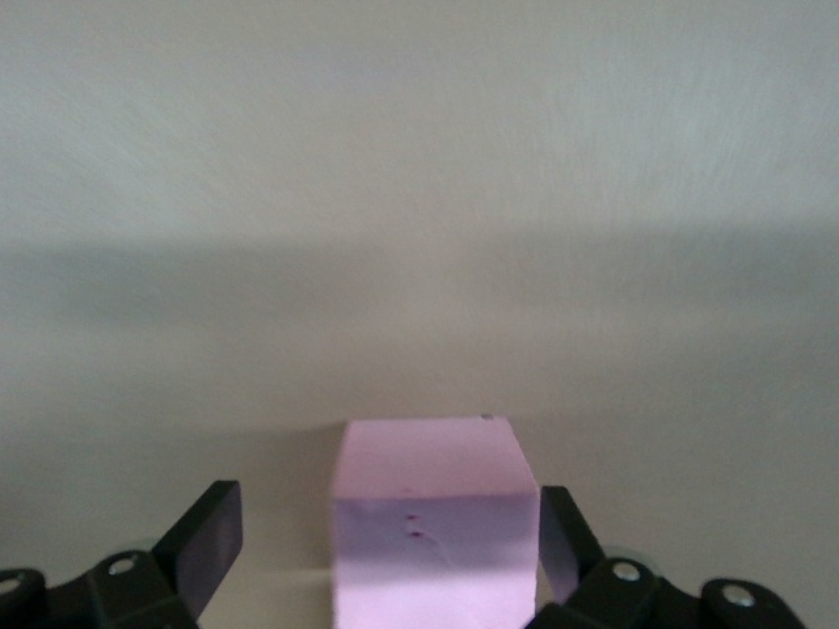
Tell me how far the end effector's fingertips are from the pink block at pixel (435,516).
19 millimeters
